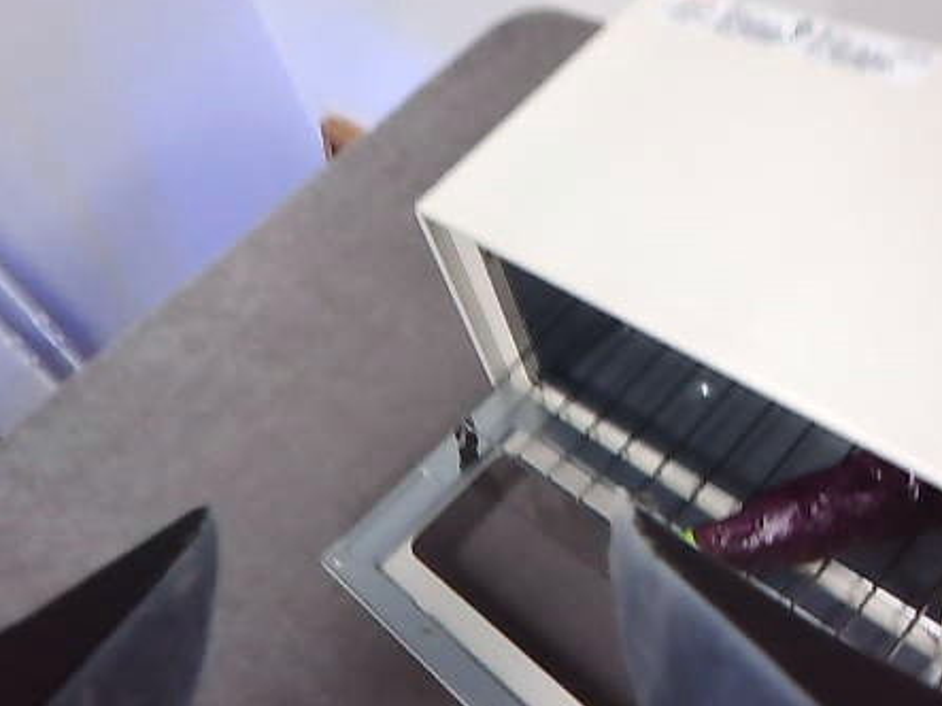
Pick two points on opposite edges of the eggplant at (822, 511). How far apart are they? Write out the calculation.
Real span ~ 3.6 cm
Opposite edges: (812, 473), (834, 552)
Apparent span = sqrt((834 - 812)**2 + (552 - 473)**2) = 82 px
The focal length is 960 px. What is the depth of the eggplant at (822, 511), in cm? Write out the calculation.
Depth = focal length * real span / apparent span = 960 * 3.6 / 82 = 42.1 cm
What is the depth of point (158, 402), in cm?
74.9
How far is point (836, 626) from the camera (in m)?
0.468
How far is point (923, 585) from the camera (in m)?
0.454
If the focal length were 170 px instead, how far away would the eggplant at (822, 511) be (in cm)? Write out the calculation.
Depth = focal length * real span / apparent span = 170 * 3.6 / 82 = 7.5 cm
